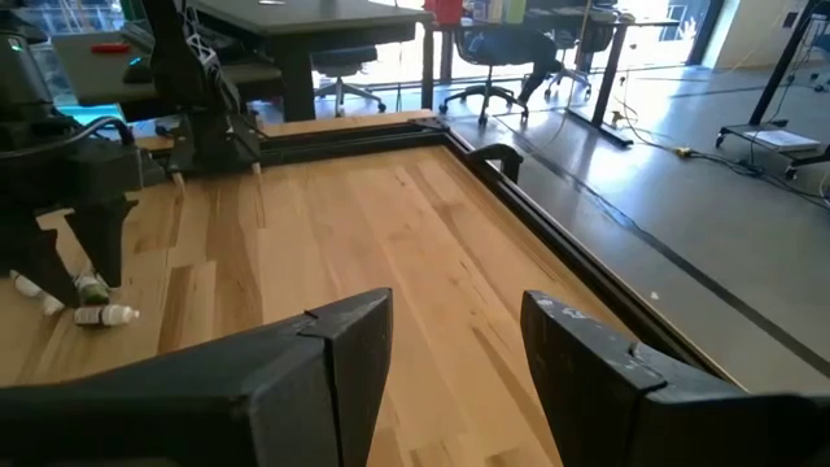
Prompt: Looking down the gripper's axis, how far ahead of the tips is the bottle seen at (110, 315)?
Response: I'd say 9 inches.

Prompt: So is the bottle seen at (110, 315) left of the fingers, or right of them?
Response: The bottle seen at (110, 315)? left.

